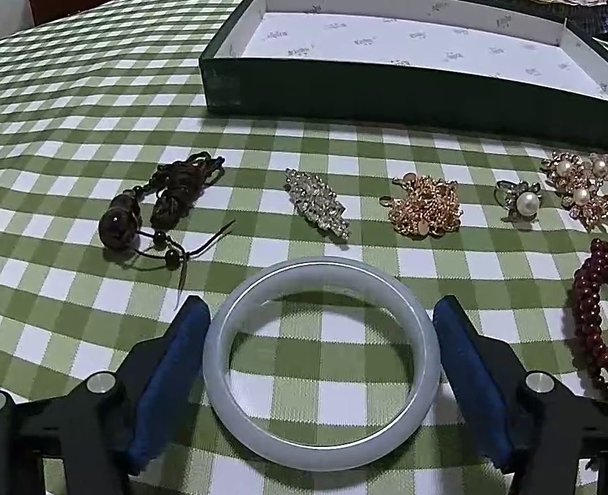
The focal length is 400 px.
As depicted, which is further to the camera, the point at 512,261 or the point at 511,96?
the point at 511,96

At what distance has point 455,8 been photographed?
325 mm

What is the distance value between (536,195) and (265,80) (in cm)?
14.7

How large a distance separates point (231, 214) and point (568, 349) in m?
0.147

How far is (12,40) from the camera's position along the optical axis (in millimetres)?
352

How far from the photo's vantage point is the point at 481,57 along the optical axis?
28.7 cm

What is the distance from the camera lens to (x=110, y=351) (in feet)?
0.410

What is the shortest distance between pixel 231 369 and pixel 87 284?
2.72 inches

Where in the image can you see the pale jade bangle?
[323, 445]

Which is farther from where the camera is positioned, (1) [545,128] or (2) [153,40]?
(2) [153,40]

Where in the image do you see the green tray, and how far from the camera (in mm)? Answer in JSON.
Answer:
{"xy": [389, 101], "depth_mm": 204}

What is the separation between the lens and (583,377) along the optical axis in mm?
115

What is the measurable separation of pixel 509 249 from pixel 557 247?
0.027m

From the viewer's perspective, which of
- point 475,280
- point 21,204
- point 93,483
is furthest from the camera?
point 21,204

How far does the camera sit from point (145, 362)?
8.3cm

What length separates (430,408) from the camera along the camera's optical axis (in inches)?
4.49

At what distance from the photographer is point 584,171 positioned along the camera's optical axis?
0.558 feet

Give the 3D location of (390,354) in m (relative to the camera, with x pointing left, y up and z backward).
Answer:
(-0.028, -0.036, -0.127)

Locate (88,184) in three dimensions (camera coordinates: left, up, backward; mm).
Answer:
(109, 29, -180)
